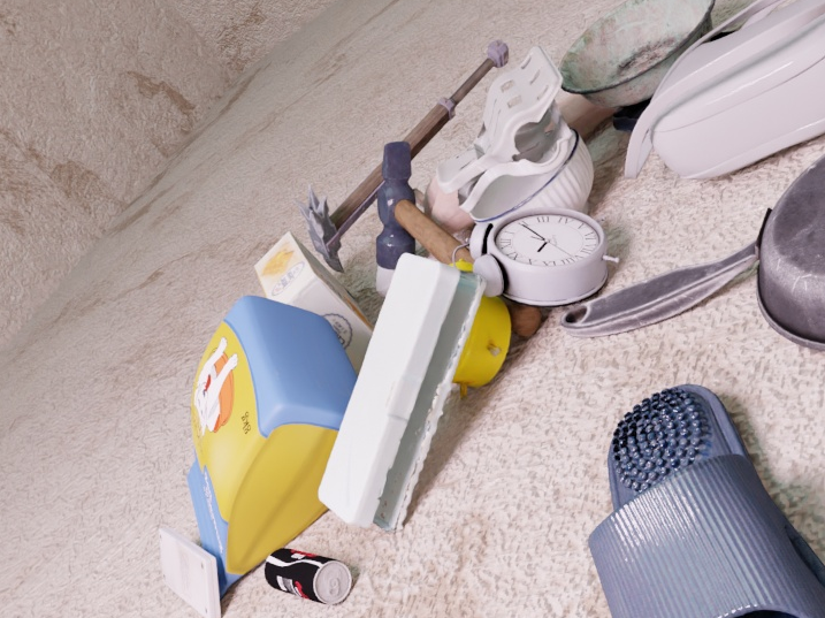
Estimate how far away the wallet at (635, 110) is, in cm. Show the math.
Edge pixels: (617, 130), (718, 33)
True size across the view ≈ 12.6 cm
Size in pixels = √((718 - 617)² + (130 - 33)²) = 140 px
Focal length ≈ 1060 px
Depth = focal length · true size / size in pixels = 1060 · 12.6 / 140 = 95.4 cm
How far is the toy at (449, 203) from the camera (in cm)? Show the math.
Edge pixels: (433, 218), (587, 100)
True size across the view ≈ 19.8 cm
Size in pixels = √((587 - 433)² + (218 - 100)²) = 194 px
Depth = focal length · true size / size in pixels = 1060 · 19.8 / 194 = 108.2 cm
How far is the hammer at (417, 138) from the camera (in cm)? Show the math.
Edge pixels: (498, 40), (324, 260)
True size across the view ≈ 29.8 cm
Size in pixels = √((498 - 324)² + (260 - 40)²) = 280 px
Depth = focal length · true size / size in pixels = 1060 · 29.8 / 280 = 112.8 cm
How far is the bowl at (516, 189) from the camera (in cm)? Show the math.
Edge pixels: (473, 221), (593, 161)
True size across the view ≈ 11.8 cm
Size in pixels = √((593 - 473)² + (221 - 161)²) = 134 px
Depth = focal length · true size / size in pixels = 1060 · 11.8 / 134 = 93.3 cm
